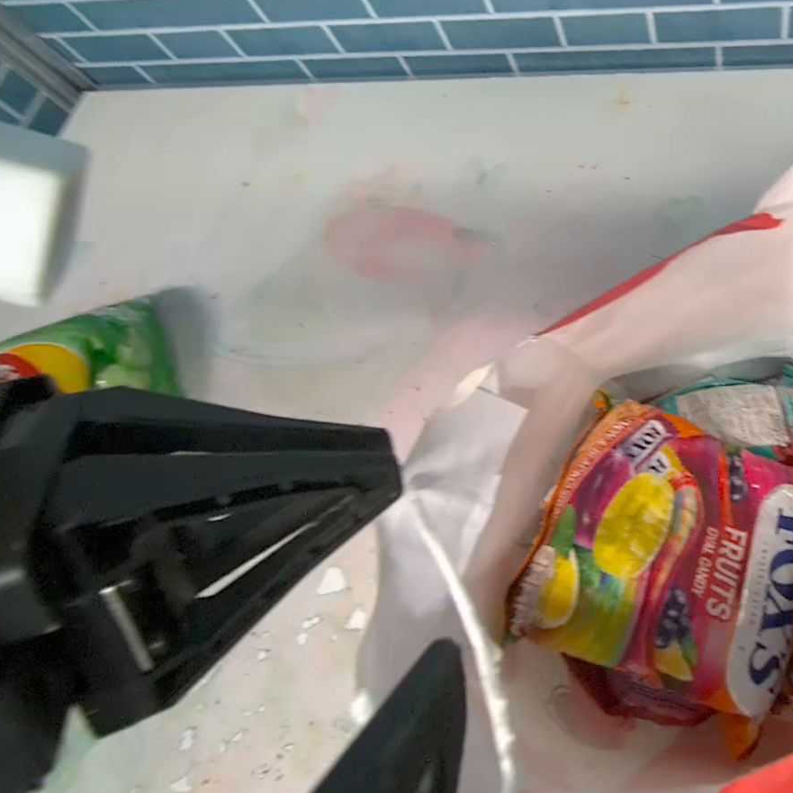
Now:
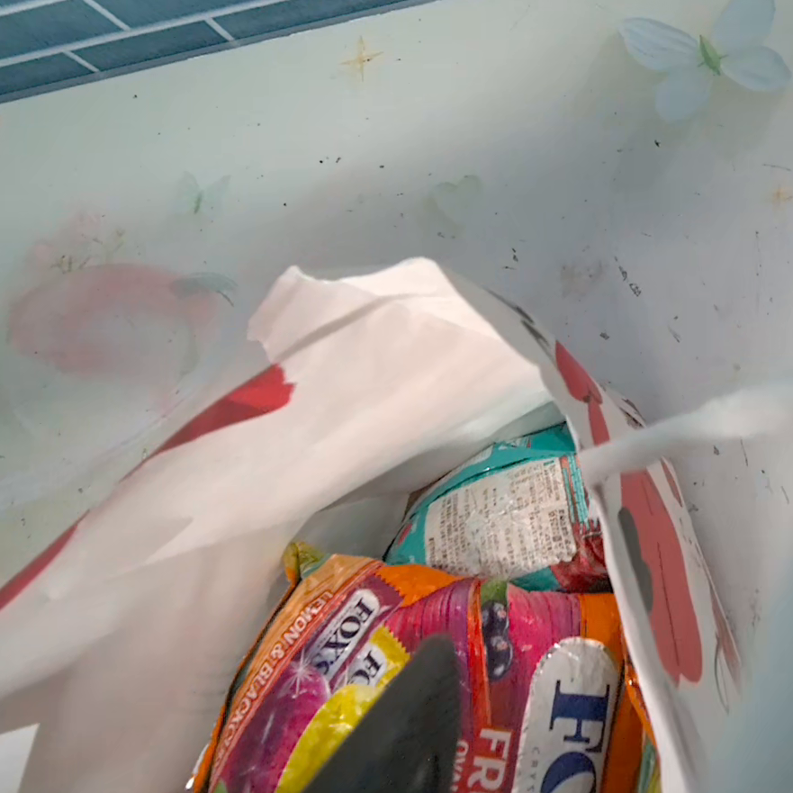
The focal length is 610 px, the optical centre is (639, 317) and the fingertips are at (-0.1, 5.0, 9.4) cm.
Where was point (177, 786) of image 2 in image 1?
[534, 504]
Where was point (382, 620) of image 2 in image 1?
[667, 441]
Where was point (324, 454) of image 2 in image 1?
[645, 333]
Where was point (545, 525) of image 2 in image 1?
[766, 420]
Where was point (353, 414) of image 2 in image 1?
[668, 308]
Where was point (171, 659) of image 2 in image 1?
[548, 420]
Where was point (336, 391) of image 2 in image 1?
[668, 289]
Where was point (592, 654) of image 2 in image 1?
out of view
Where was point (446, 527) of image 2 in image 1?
[694, 409]
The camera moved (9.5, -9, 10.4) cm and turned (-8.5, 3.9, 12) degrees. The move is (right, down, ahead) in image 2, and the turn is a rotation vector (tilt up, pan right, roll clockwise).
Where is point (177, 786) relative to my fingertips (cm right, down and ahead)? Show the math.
In image 1: (534, 504)
Lens distortion: small
Corrected for the turn = (534, 504) rotated by (8.5, -3.9, -12) degrees = (527, 432)
Shift in y = 432 - 786 = -354 px
Pixels from centre = 432 - 317 = 115 px
Depth = (focal length * move down - pixels from centre * move ahead) / shift = (610 * (-9) - 115 * 10.4) / (-354) = (-5490 - 1196) / (-354) = -6686 / (-354) = 18.9 cm
Right of the camera ~ -14.5 cm
Down from the camera ~ 13.6 cm
Offset = (right, down, depth) - fingertips = (-14.5, 13.6, 18.9) - (-0.1, 5.0, 9.4) = (-14.4, 8.6, 9.5) cm
Between the fingers? no
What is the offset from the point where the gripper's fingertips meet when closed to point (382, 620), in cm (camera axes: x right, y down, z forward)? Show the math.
In image 1: (667, 441)
Lens distortion: small
Corrected for the turn = (667, 441) rotated by (8.5, -3.9, -12) degrees = (641, 345)
Shift in y = 345 - 620 = -275 px
Pixels from centre = 345 - 317 = 28 px
Depth = (focal length * move down - pixels from centre * move ahead) / shift = (610 * (-9) - 28 * 10.4) / (-275) = (-5490 - 291.2) / (-275) = -5781.2 / (-275) = 21.0 cm
Right of the camera ~ -8.9 cm
Down from the camera ~ 9.8 cm
Offset = (right, down, depth) - fingertips = (-8.9, 9.8, 21.0) - (-0.1, 5.0, 9.4) = (-8.8, 4.8, 11.6) cm
Between the fingers? no
